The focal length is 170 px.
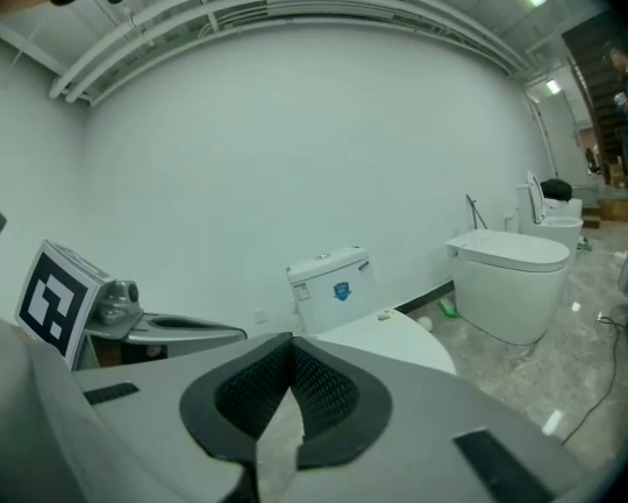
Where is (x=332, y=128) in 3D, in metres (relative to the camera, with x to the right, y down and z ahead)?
(0.127, -0.774, 0.982)

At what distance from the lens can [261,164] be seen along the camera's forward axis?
937mm

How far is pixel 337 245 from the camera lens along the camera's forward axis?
1.08m

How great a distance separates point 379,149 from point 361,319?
3.454ft

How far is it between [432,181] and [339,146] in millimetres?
746

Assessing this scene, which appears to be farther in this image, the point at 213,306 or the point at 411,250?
the point at 411,250

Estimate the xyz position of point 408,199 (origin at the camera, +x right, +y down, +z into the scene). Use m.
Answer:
(0.658, -0.352, 1.127)

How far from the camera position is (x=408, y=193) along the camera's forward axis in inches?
44.18

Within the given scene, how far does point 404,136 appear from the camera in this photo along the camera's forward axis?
107.1 centimetres

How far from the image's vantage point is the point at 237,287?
1003 millimetres

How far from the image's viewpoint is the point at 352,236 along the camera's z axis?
1089 mm

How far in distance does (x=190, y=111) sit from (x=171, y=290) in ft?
3.94

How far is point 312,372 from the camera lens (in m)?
0.08

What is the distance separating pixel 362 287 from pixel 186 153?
4.067 ft

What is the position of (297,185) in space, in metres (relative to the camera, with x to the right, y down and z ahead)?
(-0.095, -0.386, 0.991)

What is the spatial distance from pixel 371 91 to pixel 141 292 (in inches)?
86.14

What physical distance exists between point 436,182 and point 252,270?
4.754 feet

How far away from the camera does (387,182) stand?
1.09 metres

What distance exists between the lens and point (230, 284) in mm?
994

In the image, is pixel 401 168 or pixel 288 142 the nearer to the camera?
pixel 288 142

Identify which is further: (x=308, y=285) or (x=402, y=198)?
(x=402, y=198)
